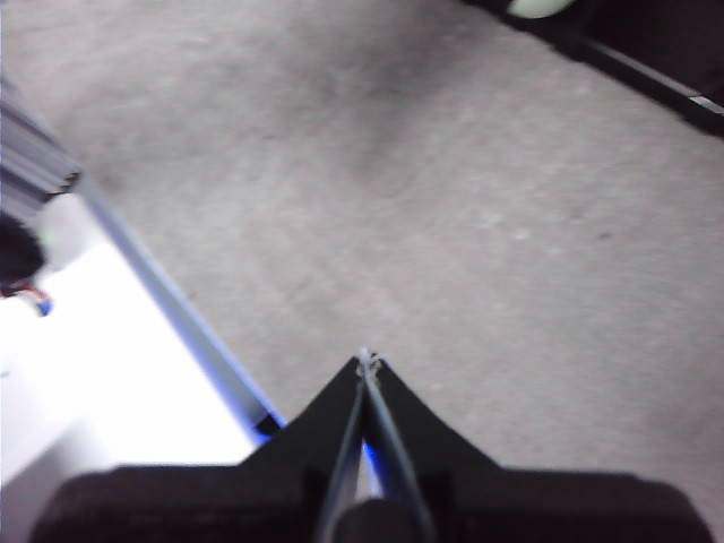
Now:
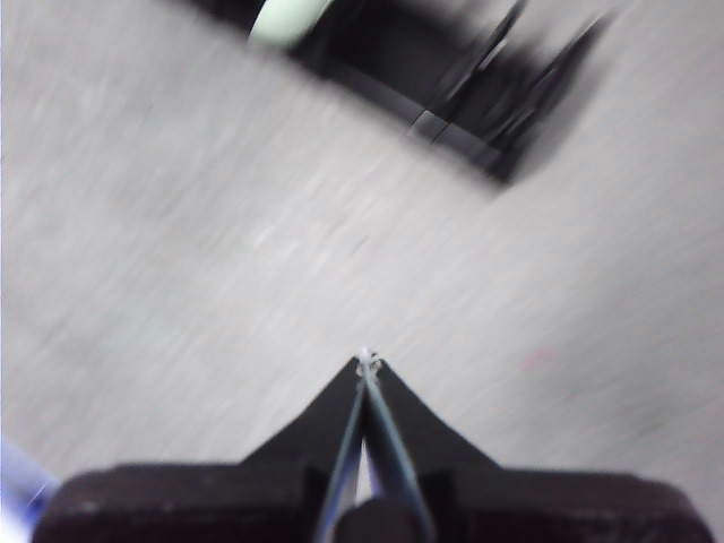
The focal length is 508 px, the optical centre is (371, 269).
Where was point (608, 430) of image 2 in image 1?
out of view
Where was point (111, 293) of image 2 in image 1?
[344, 264]
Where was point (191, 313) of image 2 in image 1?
[413, 292]
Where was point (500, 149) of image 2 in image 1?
out of view
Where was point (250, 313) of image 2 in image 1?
[470, 301]
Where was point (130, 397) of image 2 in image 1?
hidden
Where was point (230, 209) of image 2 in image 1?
[459, 194]
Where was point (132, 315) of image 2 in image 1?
[361, 286]
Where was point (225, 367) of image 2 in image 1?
[440, 350]
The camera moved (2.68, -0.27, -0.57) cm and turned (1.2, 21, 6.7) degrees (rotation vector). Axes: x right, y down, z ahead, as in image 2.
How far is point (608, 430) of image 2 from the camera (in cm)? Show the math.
In image 1: out of view, so can't triangulate
Estimated depth ≈ 35.8 cm
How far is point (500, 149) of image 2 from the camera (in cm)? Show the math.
In image 1: out of view, so can't triangulate
Estimated depth ≈ 39.2 cm
